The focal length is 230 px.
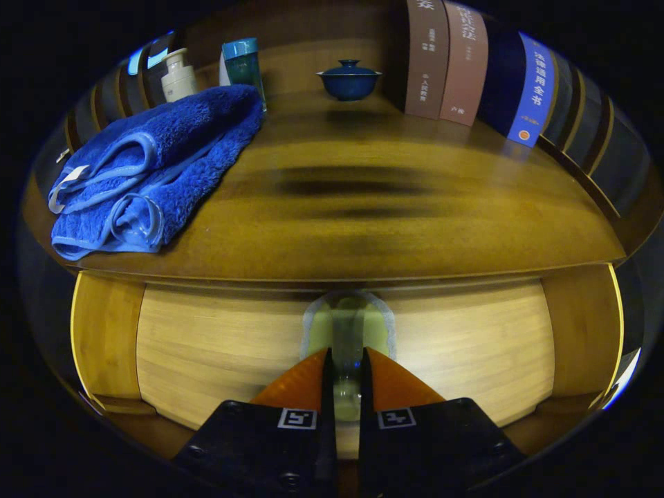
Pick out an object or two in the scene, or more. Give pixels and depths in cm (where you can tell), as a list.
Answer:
- worktop (351, 228): 9.6 cm
- folded towel (150, 173)
- pump bottle (178, 76)
- countertop (385, 228): 9.5 cm
- capped container (243, 66)
- lidded bowl (349, 79)

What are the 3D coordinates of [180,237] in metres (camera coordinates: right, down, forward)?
(-0.080, -0.008, 0.100)

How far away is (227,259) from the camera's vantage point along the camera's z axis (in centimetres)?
9.0

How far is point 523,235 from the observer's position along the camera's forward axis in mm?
86

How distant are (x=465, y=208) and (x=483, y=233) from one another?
1.9 cm

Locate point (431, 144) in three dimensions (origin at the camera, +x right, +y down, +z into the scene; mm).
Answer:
(72, -91, 140)

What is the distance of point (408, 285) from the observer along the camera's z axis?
0.274ft

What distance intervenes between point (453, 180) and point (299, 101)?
222 millimetres

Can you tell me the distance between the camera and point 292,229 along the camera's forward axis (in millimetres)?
98

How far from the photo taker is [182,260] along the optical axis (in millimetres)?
92

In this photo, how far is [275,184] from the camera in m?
0.119

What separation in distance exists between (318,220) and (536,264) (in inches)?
4.30

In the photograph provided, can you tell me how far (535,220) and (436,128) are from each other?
0.128m

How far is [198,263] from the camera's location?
9.0 cm

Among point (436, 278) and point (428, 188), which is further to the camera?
point (428, 188)

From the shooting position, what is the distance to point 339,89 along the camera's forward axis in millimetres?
192

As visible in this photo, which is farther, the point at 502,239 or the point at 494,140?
the point at 494,140

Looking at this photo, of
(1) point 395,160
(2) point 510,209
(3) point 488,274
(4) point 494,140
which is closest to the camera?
(3) point 488,274
